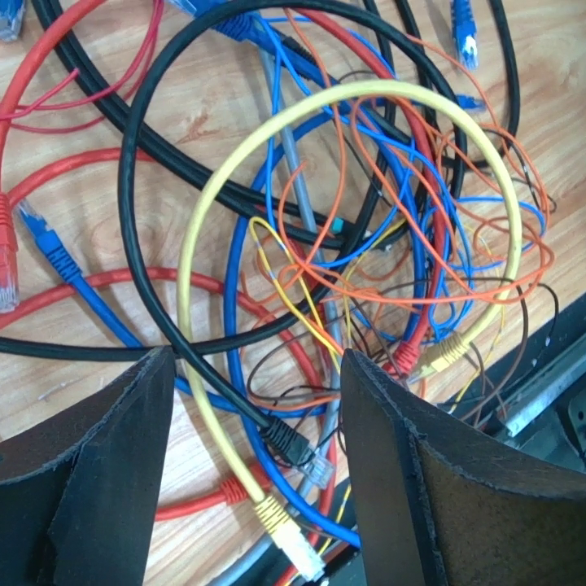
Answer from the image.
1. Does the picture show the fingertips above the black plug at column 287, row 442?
yes
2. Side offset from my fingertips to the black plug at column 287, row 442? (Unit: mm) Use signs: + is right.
13
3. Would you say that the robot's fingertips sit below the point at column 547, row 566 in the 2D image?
no
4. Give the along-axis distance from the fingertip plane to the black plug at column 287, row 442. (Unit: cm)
2.1
